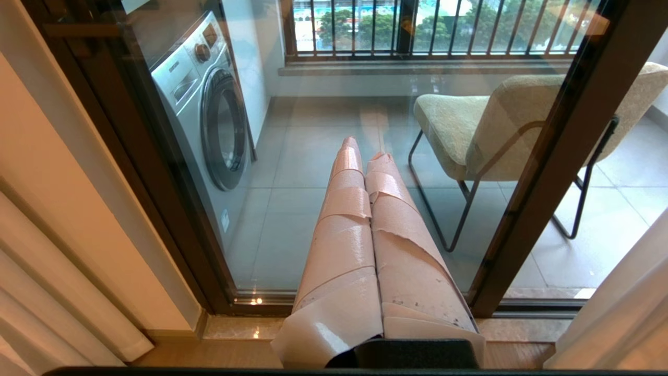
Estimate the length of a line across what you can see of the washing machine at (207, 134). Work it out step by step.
True span ≈ 17.3 cm
Opposite edges: (179, 146), (247, 120)
Span in the image = sqrt((247 - 179)^2 + (146 - 120)^2) = 73 px
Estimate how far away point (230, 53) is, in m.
0.689
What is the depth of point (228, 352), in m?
1.265
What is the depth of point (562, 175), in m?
0.756
